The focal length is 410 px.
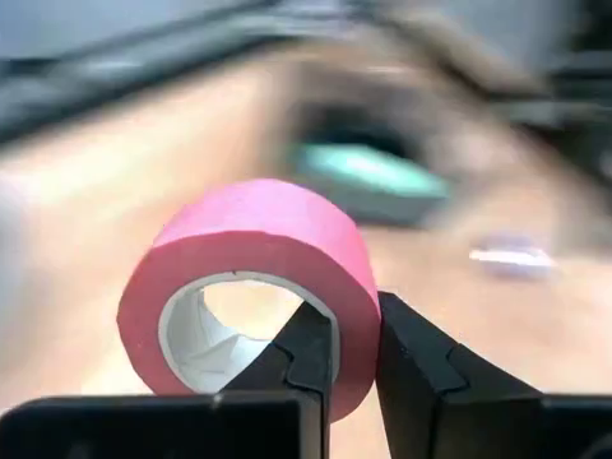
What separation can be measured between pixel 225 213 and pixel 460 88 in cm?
65.7

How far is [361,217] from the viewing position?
411 millimetres

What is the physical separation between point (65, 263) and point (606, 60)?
0.636 m

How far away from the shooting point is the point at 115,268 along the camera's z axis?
0.320 m

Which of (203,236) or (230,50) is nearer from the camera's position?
(203,236)

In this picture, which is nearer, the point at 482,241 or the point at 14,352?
the point at 14,352

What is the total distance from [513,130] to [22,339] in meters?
0.650

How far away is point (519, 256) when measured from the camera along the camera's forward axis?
0.470m

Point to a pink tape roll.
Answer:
(249,281)

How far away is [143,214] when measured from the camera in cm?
35.5

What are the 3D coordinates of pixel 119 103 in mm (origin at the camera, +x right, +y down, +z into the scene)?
(-190, -128, 420)

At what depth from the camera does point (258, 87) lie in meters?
0.505

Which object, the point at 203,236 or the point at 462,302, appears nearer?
the point at 203,236

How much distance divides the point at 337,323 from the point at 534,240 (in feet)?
1.613

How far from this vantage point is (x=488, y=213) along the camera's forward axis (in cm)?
49.8

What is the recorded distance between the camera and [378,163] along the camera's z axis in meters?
0.413

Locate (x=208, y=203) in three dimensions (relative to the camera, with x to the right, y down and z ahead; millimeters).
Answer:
(-21, -6, 89)

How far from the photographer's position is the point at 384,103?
483mm
